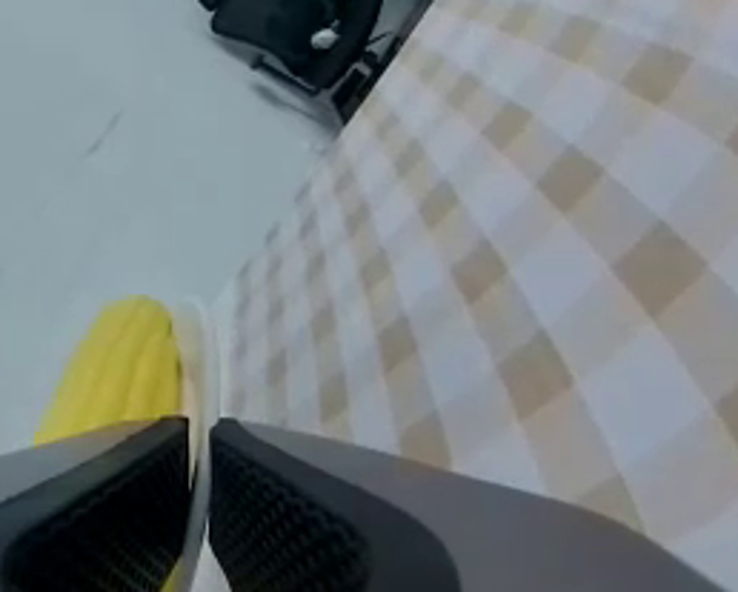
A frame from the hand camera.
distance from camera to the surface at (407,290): 30 centimeters
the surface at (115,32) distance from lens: 123 centimeters
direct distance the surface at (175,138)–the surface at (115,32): 75 centimeters
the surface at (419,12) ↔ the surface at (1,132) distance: 226 centimeters
